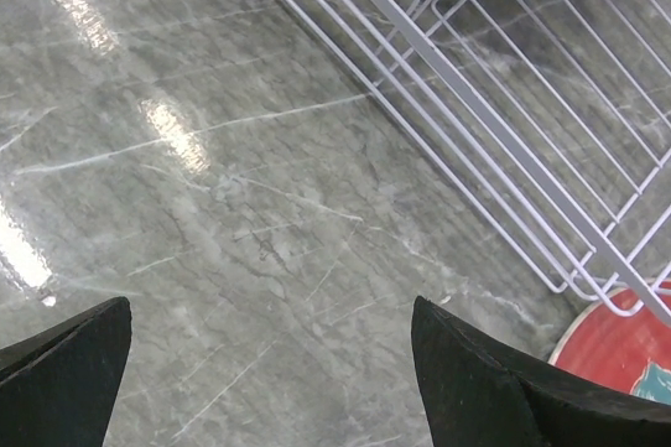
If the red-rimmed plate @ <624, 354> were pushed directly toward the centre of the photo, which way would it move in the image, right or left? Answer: left
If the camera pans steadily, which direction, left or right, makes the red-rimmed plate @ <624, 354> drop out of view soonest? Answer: left
